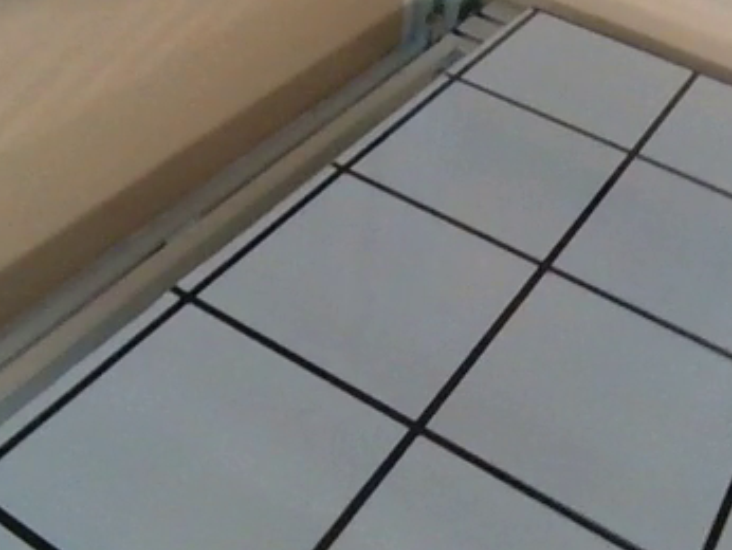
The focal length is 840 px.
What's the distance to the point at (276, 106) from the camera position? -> Approximately 18.0 in.
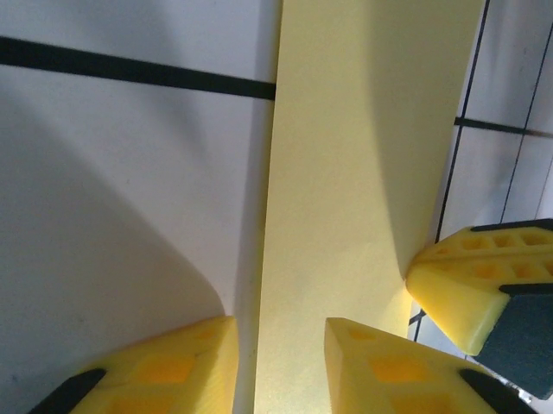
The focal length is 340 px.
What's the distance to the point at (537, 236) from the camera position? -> Approximately 5.8 in.
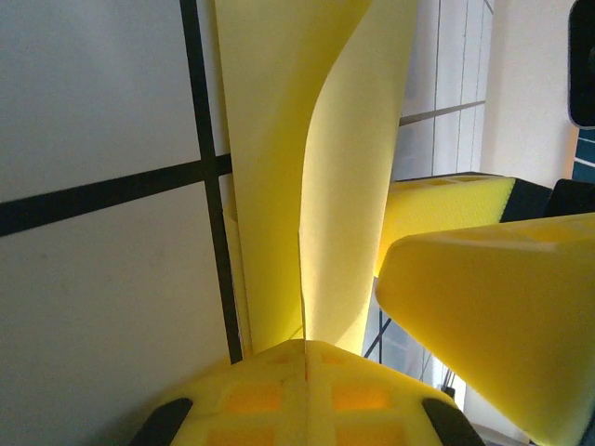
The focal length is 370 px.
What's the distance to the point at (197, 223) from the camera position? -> Approximately 2.8 in.
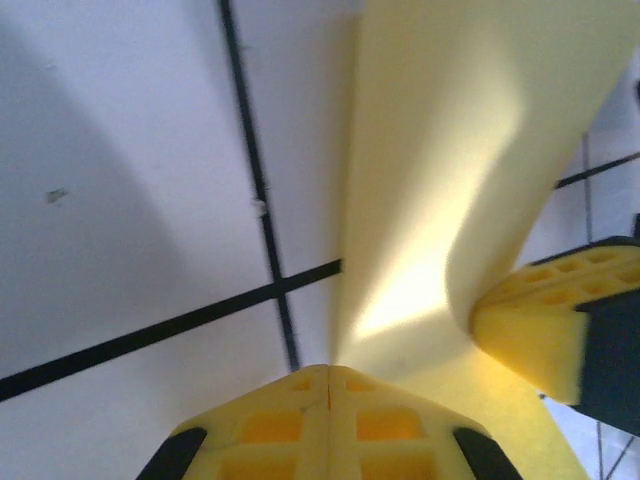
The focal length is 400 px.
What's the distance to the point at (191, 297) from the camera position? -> Approximately 3.4 in.
